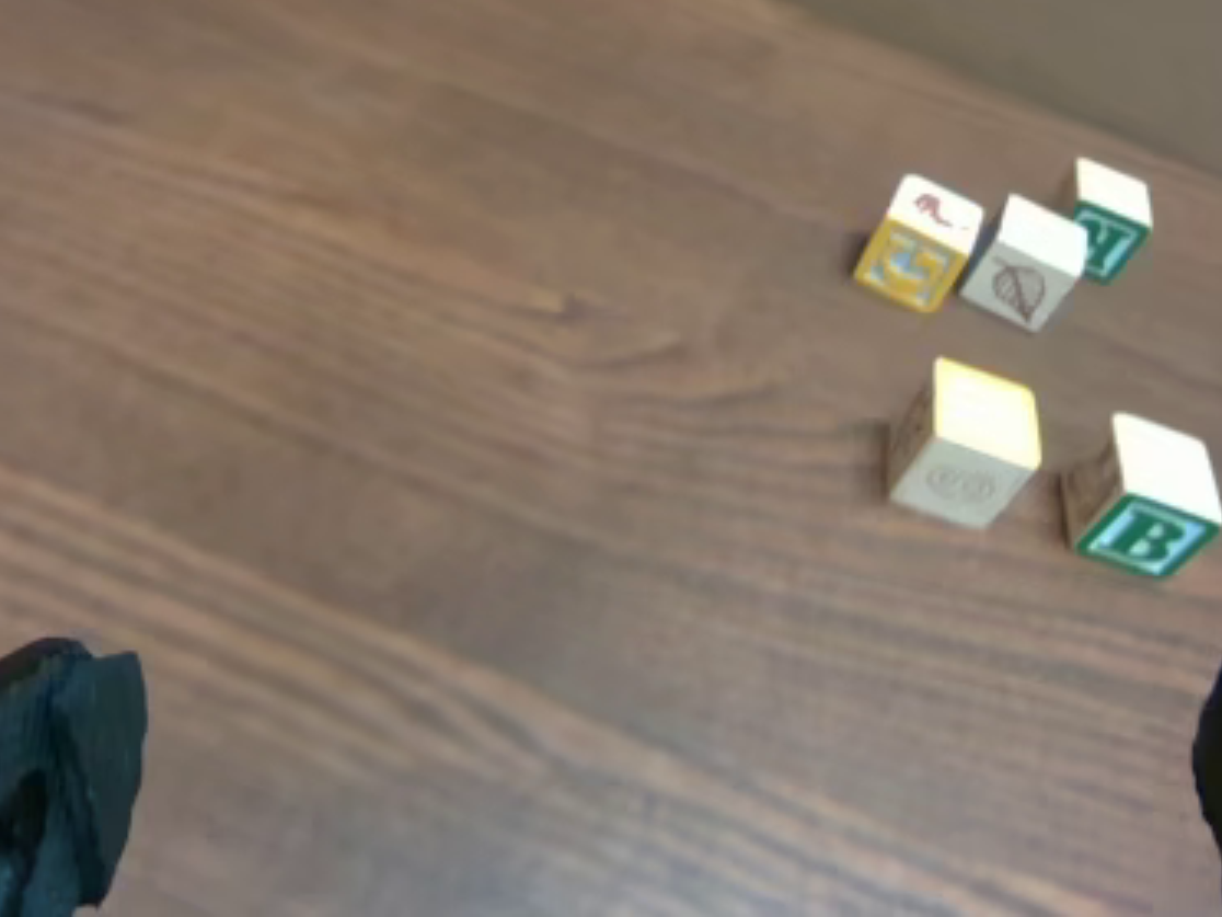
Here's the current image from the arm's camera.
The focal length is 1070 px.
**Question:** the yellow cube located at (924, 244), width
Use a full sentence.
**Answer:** The real-world width of the yellow cube located at (924, 244) is close to 0.030 metres.

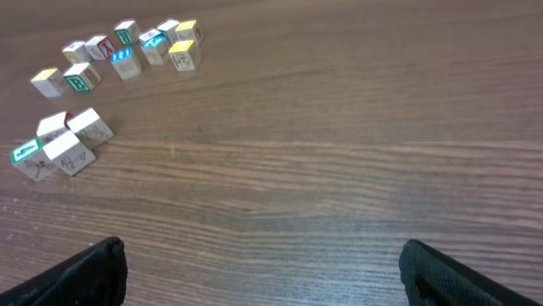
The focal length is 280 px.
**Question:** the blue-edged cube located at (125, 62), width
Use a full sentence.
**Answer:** The real-world width of the blue-edged cube located at (125, 62) is close to 0.034 metres.

